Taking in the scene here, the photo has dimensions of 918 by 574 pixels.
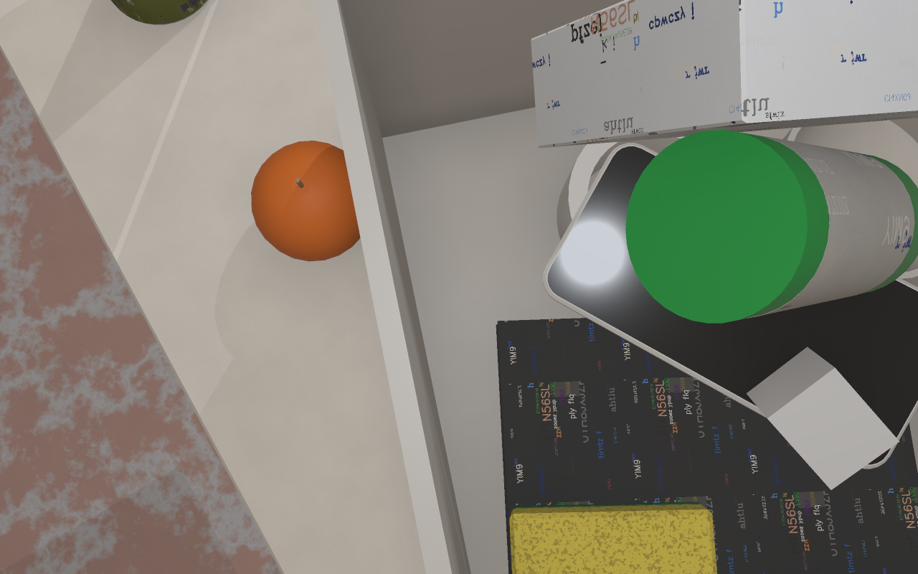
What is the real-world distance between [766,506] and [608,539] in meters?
0.11

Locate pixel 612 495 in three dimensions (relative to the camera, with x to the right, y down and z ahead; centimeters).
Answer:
(8.3, 11.3, 39.9)

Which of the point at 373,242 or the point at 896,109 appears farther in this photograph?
the point at 373,242

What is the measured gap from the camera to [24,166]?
141.3cm

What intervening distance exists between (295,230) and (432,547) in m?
0.23

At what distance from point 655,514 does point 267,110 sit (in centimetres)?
33.3

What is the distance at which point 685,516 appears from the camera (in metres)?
0.34

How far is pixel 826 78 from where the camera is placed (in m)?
0.17

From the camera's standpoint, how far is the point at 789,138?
32.6 centimetres

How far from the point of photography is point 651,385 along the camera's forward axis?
1.354 ft

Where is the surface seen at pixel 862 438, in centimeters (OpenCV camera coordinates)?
(14.8, 5.5, 27.1)

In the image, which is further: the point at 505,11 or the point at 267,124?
the point at 267,124

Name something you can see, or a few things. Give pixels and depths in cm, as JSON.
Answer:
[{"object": "block", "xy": [822, 417], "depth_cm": 27.1}]

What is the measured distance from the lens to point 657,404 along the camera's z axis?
41.0 centimetres

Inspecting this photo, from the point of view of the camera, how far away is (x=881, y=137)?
0.35 meters

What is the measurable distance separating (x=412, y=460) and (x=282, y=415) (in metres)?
0.24

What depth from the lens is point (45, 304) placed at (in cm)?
137.3

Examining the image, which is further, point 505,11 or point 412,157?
point 412,157
